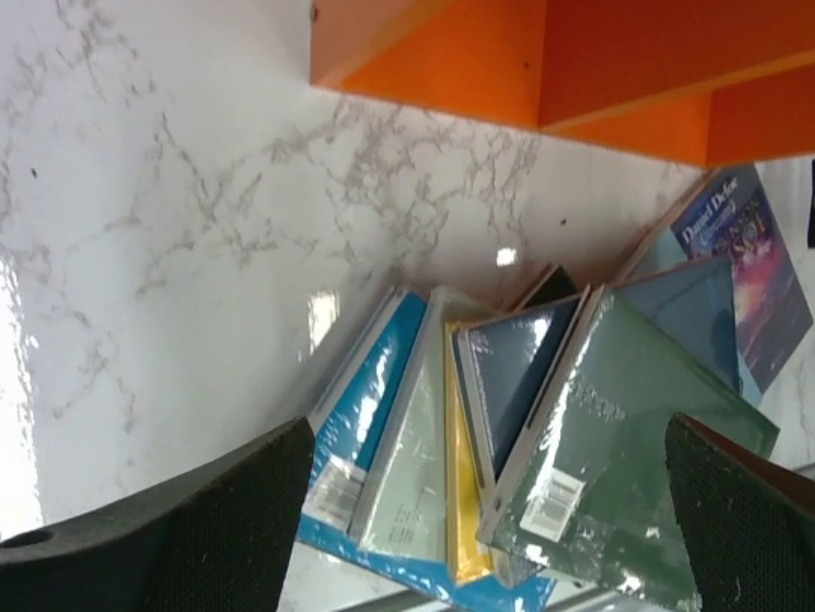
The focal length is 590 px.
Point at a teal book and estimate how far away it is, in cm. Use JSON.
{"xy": [580, 505], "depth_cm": 32.6}
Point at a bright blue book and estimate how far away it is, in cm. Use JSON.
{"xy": [350, 430], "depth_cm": 32.6}
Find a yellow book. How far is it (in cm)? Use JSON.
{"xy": [467, 558], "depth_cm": 33.7}
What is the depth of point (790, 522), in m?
0.08
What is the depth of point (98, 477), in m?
0.30
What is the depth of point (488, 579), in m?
0.38
